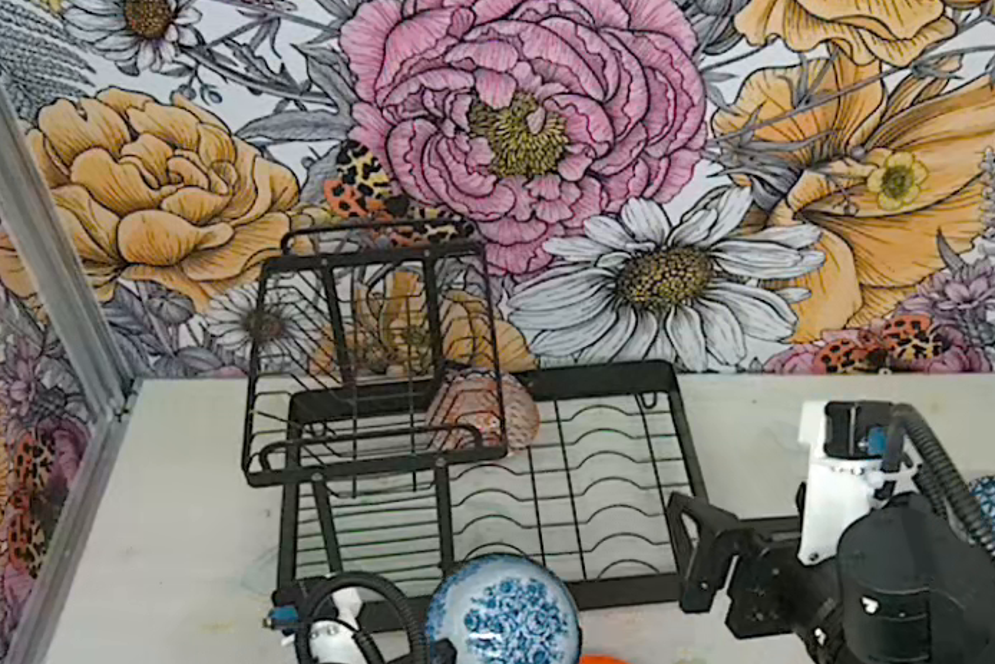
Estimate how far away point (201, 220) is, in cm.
111.0
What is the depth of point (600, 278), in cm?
116.6
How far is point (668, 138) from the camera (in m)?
1.047
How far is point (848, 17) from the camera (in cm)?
95.4
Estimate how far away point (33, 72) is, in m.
0.984
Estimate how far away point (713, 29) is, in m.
0.968
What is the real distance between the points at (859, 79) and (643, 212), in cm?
24.0
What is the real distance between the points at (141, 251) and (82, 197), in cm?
7.9
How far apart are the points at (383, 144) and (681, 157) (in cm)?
28.8
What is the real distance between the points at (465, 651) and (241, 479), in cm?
21.9
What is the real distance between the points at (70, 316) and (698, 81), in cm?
70.4
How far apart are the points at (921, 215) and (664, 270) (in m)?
0.267
